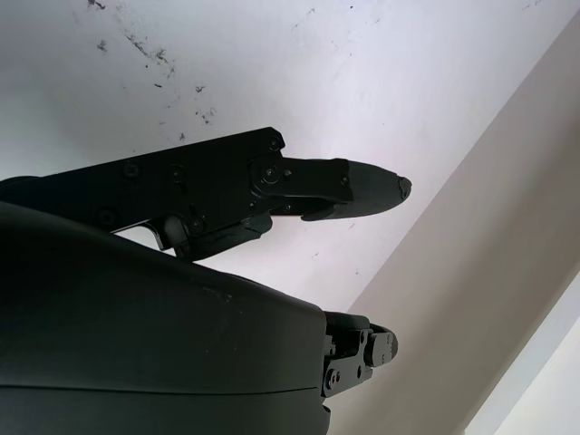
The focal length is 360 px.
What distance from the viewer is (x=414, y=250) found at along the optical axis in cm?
58.8

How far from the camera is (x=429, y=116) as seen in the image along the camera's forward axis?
1.465ft

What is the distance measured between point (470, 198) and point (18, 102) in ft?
2.007

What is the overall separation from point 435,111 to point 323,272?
0.250 metres

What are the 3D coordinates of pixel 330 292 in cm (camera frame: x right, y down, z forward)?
(4.4, 10.0, 48.4)

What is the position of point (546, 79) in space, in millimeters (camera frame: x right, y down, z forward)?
(462, -257, 653)

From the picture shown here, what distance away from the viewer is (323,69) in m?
0.279

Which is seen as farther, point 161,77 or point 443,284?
point 443,284

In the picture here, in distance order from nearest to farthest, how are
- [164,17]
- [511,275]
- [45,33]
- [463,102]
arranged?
[45,33], [164,17], [463,102], [511,275]

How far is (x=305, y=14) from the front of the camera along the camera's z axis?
24.2 cm

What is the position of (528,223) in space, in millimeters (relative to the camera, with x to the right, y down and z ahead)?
(401, 9, 613)

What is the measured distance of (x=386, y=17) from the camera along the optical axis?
30.2 cm

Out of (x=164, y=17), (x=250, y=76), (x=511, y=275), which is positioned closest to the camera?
(x=164, y=17)

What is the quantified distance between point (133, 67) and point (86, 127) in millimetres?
39

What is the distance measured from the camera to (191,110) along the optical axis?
218mm

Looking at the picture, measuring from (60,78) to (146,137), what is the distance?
2.04 inches

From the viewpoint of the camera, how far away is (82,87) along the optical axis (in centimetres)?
17.1

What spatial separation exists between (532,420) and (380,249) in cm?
37.0

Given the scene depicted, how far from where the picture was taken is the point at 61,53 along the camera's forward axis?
0.159m

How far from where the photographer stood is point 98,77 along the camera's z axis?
17.4 cm

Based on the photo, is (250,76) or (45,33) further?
(250,76)

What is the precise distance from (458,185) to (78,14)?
0.578 metres
